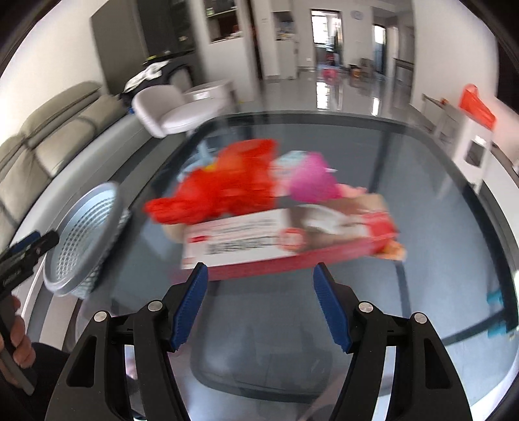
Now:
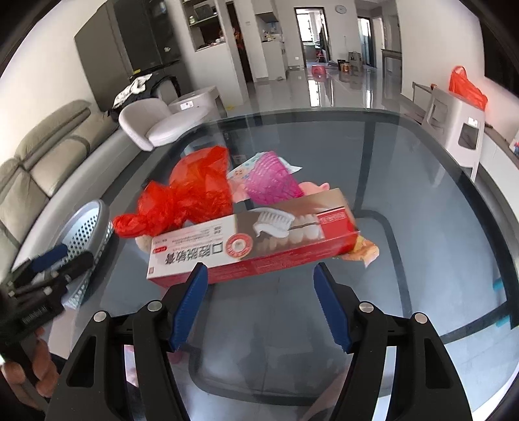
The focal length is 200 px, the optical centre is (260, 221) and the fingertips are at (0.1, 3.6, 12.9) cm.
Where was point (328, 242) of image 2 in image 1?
[363, 242]
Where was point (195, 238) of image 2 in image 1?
[240, 230]
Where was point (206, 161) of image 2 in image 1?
[254, 152]
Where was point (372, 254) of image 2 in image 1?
[402, 255]
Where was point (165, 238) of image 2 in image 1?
[204, 227]
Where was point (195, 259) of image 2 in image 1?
[240, 251]
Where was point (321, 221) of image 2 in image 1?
[366, 222]
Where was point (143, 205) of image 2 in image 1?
[186, 190]
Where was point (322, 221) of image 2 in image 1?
[367, 221]
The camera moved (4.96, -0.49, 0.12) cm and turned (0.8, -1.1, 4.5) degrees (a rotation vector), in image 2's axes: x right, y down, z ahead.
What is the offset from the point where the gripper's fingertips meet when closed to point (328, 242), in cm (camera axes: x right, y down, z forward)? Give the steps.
In image 1: (363, 242)
Lens distortion: too large to triangulate
Depth ≈ 15.7 cm
Right of the camera ≈ 5.7 cm
Down from the camera ≈ 1.7 cm
From the fingertips = (right, down, depth) − fingertips = (5.7, 1.7, 15.7) − (0.1, 3.6, 12.9) = (5.6, -1.9, 2.8) cm
Between the fingers? no
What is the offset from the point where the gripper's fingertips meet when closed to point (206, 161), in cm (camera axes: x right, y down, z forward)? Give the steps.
In image 1: (254, 152)
Lens distortion: small
With the camera's turn undone = (254, 152) rotated by (-0.8, 1.1, -4.5) degrees = (253, 156)
Parallax in x = 253 − 206 = 47 px
Pixels from centre = 253 − 260 = -7 px
Depth = (focal length × move right − pixels from centre × move ahead) ÷ parallax = (200 × 4.96 − (-7) × 0.12) ÷ 47 = (992 − (-0.84)) ÷ 47 = 992.84 ÷ 47 = 21.1 cm
Right of the camera ≈ -6.0 cm
Down from the camera ≈ -6.7 cm
From the fingertips = (right, down, depth) − fingertips = (-6.0, -6.7, 21.1) − (0.1, 3.6, 12.9) = (-6.1, -10.3, 8.2) cm
Between the fingers? no
